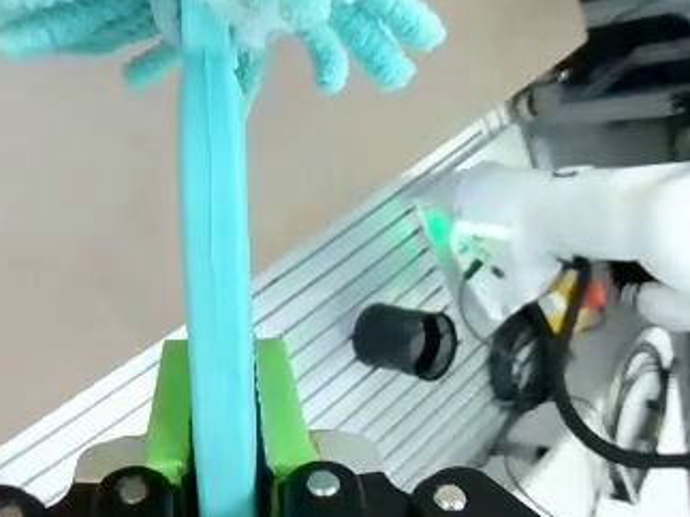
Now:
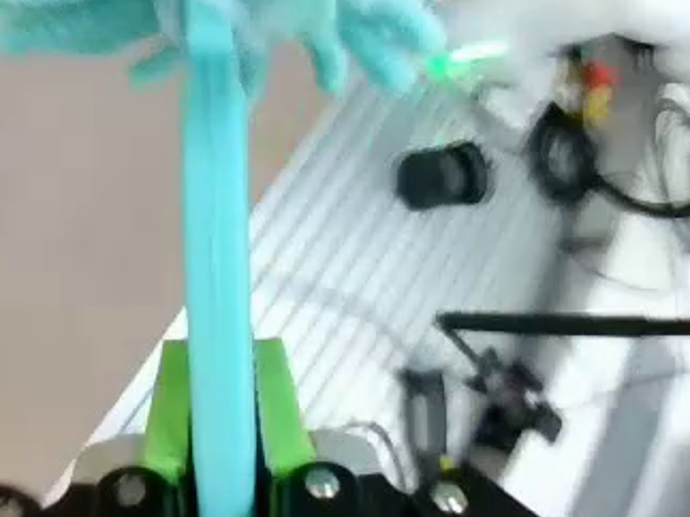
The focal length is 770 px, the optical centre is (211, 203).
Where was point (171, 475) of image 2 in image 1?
on the gripper
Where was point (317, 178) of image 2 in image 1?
[282, 293]
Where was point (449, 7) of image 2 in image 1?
[470, 178]
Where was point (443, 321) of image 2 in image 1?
hidden
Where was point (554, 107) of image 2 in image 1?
[532, 310]
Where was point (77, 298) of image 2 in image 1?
out of view
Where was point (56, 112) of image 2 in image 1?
[53, 122]
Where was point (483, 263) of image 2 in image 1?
[411, 437]
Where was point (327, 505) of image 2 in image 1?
on the gripper
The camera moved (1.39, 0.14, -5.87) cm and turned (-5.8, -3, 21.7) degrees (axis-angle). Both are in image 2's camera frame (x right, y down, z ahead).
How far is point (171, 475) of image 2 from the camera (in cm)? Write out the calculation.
Same point in image 1: it moves with the camera, so can't triangulate
Depth ≈ 11.0 cm
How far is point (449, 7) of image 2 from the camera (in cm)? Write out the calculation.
Same point in image 1: (470, 178)
Lens distortion: too large to triangulate
Depth ≈ 103.5 cm
